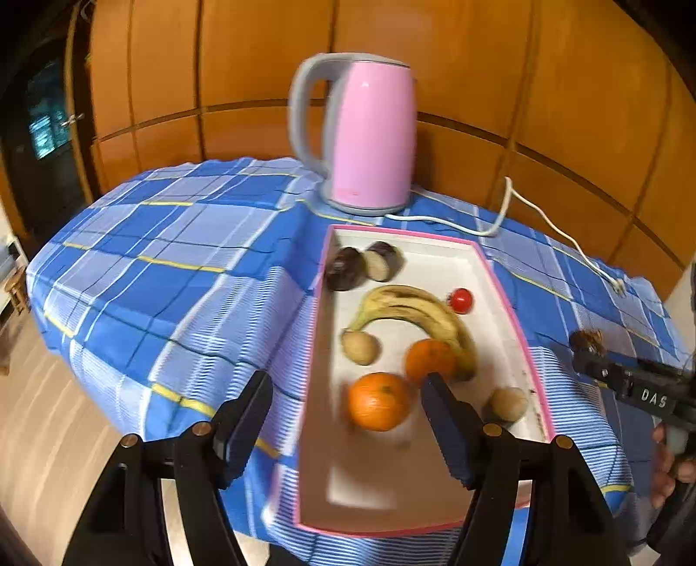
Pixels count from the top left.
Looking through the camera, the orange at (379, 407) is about 15.6 centimetres away.
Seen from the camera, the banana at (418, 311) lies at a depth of 23.1 centimetres.
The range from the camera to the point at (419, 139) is 44.7 centimetres.
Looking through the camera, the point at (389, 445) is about 16.7 centimetres away.
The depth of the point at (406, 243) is 31.8 centimetres.
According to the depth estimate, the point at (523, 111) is 32.4 centimetres from the camera.
